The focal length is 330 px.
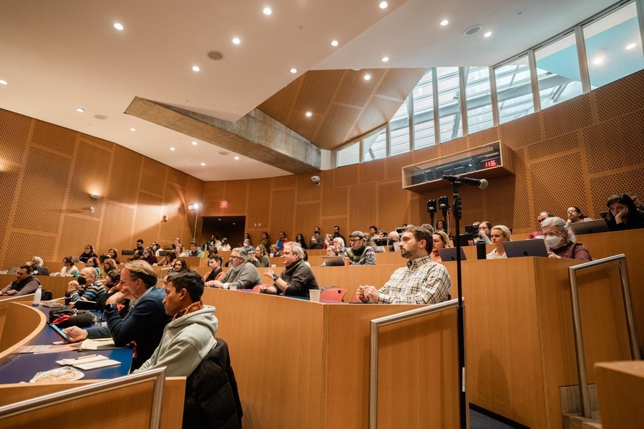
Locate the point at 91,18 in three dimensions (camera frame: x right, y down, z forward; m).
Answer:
(-3.15, -2.67, 4.50)

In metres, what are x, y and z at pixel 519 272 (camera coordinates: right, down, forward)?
(1.32, 0.38, 2.20)

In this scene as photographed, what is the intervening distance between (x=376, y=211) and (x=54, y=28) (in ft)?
23.6

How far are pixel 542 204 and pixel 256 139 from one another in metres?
6.30

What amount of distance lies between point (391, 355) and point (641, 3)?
703 centimetres

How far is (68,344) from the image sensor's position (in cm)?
209

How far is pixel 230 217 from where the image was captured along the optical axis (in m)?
11.8

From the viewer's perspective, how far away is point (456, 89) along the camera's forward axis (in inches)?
306

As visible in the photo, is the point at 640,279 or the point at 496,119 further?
the point at 496,119

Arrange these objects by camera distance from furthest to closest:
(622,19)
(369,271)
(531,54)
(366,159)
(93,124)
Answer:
1. (366,159)
2. (93,124)
3. (531,54)
4. (622,19)
5. (369,271)

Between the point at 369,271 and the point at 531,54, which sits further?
the point at 531,54

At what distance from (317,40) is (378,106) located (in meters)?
4.09

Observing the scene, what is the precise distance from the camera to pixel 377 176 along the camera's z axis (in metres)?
9.02

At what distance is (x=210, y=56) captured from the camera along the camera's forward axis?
17.5ft

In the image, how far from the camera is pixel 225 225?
1348 centimetres

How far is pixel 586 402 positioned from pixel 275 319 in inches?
77.7

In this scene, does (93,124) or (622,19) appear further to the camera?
(93,124)

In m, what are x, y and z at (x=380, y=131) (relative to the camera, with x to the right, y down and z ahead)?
(1.67, -2.39, 9.45)

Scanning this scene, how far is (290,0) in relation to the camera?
4.28 metres

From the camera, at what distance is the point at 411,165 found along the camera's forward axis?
7.58 m

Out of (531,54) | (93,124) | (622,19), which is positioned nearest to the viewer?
(622,19)

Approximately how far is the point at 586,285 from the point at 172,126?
25.4ft

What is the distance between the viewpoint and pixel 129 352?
197 centimetres
